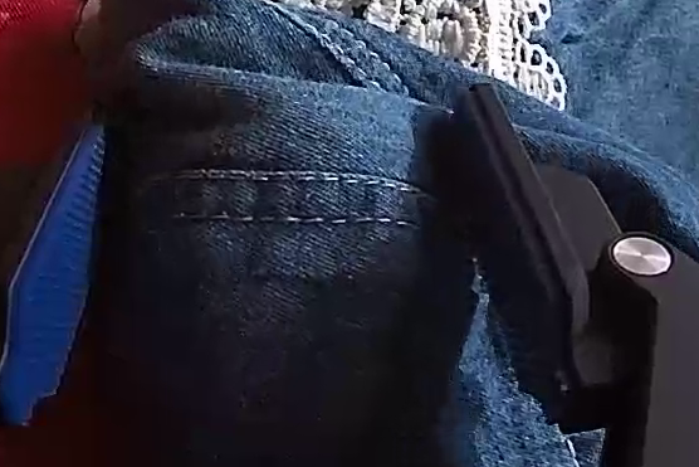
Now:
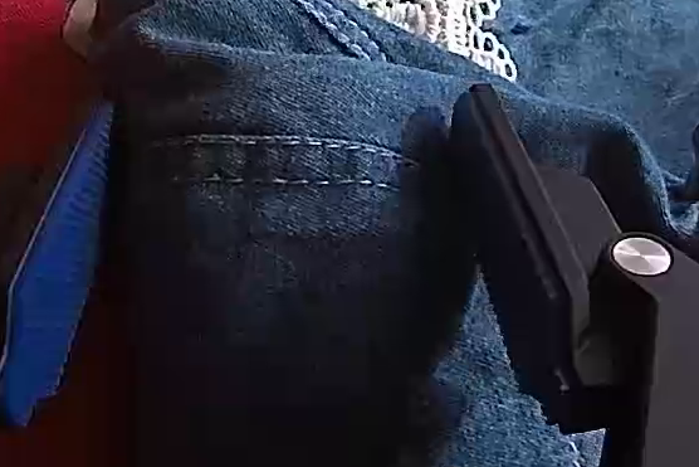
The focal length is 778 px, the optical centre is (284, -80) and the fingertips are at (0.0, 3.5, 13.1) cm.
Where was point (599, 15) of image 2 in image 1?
[651, 23]
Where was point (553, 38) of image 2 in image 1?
[605, 47]
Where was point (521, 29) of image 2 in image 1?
[572, 38]
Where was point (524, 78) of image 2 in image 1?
[573, 93]
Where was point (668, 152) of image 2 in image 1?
out of view
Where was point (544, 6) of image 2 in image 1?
[597, 13]
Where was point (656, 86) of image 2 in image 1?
out of view
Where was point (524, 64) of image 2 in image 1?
[575, 77]
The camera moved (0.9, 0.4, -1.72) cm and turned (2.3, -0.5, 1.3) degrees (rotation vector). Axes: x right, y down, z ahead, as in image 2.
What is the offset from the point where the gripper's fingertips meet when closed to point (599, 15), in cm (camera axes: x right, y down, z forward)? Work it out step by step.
In image 1: (651, 23)
Lens distortion: too large to triangulate
Depth by eye ≈ 17.6 cm
Right of the camera ≈ 7.6 cm
Down from the camera ≈ 2.3 cm
From the fingertips = (right, down, depth) - fingertips = (7.6, 2.3, 17.6) - (0.0, 3.5, 13.1) = (7.6, -1.2, 4.5) cm
Would the fingertips close on that exact spot? no
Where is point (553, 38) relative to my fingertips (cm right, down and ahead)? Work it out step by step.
In image 1: (605, 47)
Lens distortion: too large to triangulate
Depth by eye ≈ 16.9 cm
Right of the camera ≈ 6.2 cm
Down from the camera ≈ 2.7 cm
From the fingertips = (right, down, depth) - fingertips = (6.2, 2.7, 16.9) - (0.0, 3.5, 13.1) = (6.2, -0.8, 3.8) cm
Would the fingertips close on that exact spot? no
